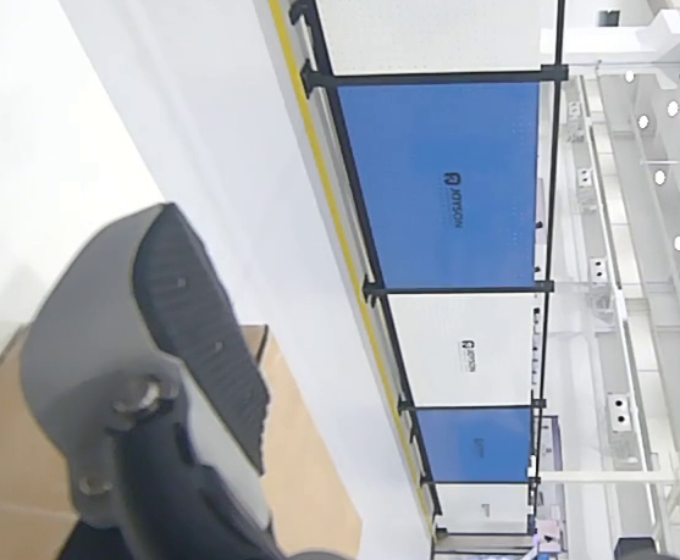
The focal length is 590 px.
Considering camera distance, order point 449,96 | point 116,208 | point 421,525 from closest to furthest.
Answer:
point 116,208, point 449,96, point 421,525

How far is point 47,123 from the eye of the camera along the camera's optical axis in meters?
0.434

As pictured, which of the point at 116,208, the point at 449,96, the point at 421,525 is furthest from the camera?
the point at 421,525

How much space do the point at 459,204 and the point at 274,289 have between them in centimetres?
116.0

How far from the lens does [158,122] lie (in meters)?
1.687

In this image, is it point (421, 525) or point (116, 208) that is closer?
point (116, 208)

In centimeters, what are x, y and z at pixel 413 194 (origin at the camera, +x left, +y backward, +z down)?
(-38.5, -308.7, -45.1)

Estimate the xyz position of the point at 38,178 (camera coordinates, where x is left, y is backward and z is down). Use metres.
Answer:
(0.196, -0.430, -0.068)

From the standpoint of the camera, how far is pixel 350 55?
8.419ft

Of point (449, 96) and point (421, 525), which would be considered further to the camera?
point (421, 525)

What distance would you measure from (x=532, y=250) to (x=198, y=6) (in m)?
2.148

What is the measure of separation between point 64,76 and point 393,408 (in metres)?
4.157

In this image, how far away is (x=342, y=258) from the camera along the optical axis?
3264mm

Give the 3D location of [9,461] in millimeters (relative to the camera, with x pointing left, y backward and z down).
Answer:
(171, -357, 94)

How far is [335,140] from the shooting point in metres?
3.027

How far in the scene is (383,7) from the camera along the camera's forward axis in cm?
235.9

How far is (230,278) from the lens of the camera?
2.118 meters

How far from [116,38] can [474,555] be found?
6207 mm

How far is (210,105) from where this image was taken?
194.0 centimetres

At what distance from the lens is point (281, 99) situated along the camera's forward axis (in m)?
2.461

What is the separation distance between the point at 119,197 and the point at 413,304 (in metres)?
3.303

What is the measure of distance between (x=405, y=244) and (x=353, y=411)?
1.005 meters
